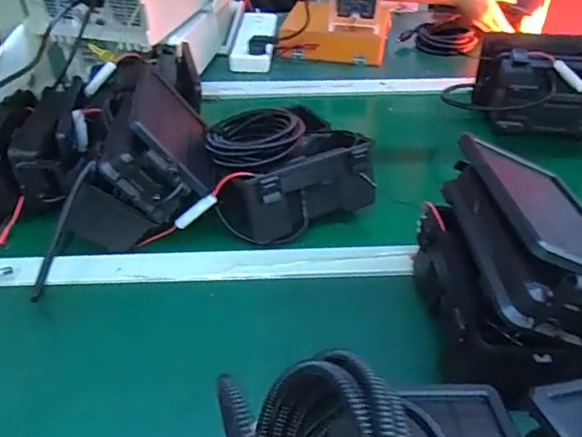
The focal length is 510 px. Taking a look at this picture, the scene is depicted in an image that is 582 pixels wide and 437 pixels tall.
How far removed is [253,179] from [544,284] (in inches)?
11.81

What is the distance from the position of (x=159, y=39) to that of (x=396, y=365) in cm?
58.7

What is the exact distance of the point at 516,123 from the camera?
2.506ft

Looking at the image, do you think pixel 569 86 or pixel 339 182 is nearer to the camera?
pixel 339 182

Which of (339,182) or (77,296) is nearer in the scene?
(77,296)

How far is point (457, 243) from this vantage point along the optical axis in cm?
45.3

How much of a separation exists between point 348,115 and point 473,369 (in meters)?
0.715

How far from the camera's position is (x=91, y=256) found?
584mm

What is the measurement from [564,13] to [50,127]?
88.1 cm

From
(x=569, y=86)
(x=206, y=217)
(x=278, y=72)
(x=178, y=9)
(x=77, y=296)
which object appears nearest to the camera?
(x=77, y=296)

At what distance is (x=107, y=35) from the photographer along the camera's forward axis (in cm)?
78.8

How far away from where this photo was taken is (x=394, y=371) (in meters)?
0.556

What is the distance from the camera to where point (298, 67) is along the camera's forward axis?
981mm

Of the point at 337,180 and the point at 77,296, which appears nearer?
the point at 77,296

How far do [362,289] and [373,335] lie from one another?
5.1 cm

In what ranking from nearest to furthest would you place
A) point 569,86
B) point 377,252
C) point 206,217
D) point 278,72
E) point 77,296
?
point 77,296 → point 377,252 → point 206,217 → point 569,86 → point 278,72

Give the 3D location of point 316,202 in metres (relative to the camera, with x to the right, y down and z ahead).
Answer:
(0.030, -0.019, 0.597)

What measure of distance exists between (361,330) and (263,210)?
169 millimetres

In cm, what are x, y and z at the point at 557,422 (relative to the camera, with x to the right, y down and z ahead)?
(15.6, 11.9, 29.9)

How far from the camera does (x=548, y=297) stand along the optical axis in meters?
0.364

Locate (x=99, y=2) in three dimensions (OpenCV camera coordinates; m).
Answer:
(-0.286, -0.323, 0.766)

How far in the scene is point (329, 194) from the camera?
0.601 meters

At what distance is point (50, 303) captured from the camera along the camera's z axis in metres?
0.514
